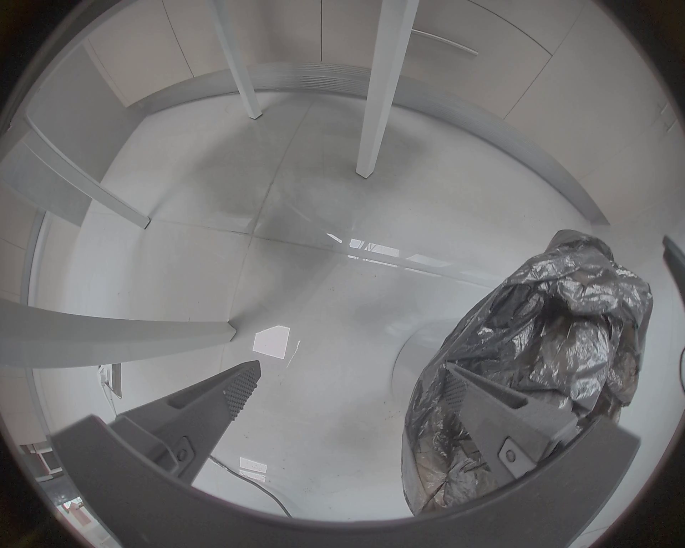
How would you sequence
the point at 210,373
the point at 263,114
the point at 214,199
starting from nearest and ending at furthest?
the point at 210,373
the point at 214,199
the point at 263,114

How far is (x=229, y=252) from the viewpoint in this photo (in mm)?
282

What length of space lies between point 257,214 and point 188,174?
232mm

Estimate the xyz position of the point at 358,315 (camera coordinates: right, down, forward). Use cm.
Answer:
(2.4, 6.1, 27.5)

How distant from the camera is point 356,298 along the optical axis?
28.0 cm

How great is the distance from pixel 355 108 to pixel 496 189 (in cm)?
41.2

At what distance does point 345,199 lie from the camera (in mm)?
312

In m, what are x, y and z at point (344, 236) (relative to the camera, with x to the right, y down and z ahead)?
(0.003, -0.062, 0.298)

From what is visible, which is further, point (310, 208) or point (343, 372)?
point (310, 208)

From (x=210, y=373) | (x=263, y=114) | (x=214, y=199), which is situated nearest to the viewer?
(x=210, y=373)

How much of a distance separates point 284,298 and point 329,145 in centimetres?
32.0

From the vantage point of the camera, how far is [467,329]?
7.6cm

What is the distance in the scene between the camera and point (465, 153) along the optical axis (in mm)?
367

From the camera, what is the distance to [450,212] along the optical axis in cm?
32.4

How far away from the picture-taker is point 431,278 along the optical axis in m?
0.294

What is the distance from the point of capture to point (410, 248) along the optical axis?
30.1 centimetres

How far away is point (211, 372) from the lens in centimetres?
24.4

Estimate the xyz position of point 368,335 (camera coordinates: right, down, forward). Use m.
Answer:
(0.039, 0.092, 0.270)

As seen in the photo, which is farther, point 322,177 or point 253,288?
point 322,177

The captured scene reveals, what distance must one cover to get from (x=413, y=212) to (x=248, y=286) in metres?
0.311

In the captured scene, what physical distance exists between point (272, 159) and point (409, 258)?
32.9 centimetres

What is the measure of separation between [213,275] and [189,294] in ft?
0.194

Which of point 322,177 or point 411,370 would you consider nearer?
point 411,370
